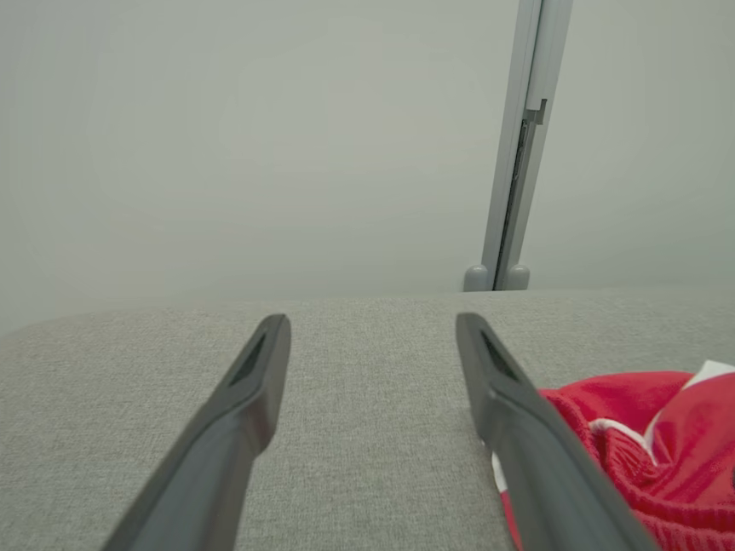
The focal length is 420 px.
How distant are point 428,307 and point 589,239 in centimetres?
49.0

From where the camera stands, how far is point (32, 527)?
0.19 m

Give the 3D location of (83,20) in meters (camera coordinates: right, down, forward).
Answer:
(-0.360, -0.323, 0.537)

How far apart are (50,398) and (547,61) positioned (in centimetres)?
68.5

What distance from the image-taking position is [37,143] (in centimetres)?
59.7

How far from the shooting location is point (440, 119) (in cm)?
61.6

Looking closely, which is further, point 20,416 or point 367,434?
point 20,416

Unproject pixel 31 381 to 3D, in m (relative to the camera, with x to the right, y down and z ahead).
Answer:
(-0.236, 0.075, 0.290)

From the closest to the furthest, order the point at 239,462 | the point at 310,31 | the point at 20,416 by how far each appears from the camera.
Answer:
1. the point at 239,462
2. the point at 20,416
3. the point at 310,31

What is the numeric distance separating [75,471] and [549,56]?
69.5cm

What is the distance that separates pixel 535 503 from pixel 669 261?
86.6 centimetres

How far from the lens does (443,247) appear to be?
708 millimetres

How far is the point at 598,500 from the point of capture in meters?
0.06

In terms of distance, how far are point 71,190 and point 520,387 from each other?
738 millimetres

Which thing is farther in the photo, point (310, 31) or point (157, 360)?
point (310, 31)

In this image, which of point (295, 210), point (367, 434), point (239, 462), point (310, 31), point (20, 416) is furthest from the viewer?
point (295, 210)

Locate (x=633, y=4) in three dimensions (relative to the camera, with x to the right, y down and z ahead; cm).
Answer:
(36.6, -37.4, 55.8)

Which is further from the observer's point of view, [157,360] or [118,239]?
[118,239]

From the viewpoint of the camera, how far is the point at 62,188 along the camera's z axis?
62.8 centimetres

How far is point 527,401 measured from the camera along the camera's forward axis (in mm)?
76

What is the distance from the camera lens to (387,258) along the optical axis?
27.96 inches

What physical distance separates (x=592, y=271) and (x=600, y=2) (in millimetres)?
420

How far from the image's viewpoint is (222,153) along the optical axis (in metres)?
0.62
